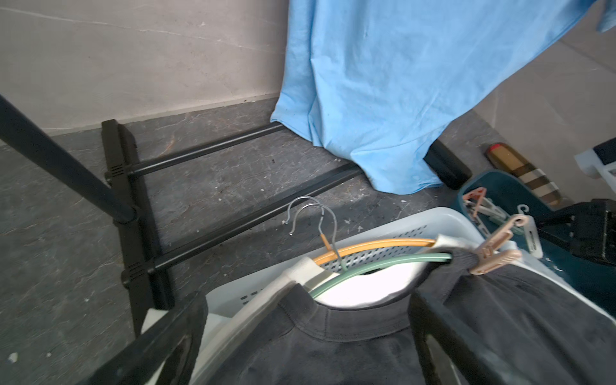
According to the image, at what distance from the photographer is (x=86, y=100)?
0.394 metres

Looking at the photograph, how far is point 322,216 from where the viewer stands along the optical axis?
372 mm

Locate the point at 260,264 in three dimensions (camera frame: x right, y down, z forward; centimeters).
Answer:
(-7.0, 11.3, 32.3)

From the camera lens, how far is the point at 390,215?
39.5 cm

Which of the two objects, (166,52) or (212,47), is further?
(212,47)

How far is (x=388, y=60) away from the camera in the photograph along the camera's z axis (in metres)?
0.340

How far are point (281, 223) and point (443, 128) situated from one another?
353 millimetres

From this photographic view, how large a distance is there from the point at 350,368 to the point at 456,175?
0.401 metres

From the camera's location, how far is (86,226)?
0.318 m

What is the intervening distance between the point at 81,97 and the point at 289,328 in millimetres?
515

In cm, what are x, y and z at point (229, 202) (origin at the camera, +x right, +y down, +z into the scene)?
(-13.3, 3.0, 36.7)

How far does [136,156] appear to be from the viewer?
0.381 meters

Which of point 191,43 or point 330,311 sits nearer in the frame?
point 330,311

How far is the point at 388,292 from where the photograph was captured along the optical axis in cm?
23.2

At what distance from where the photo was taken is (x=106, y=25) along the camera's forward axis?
0.334 meters

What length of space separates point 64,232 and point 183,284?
0.191 metres

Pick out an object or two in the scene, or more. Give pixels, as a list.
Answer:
- orange hanger [373,245]
- green hanger [383,263]

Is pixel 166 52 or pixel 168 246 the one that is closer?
pixel 168 246
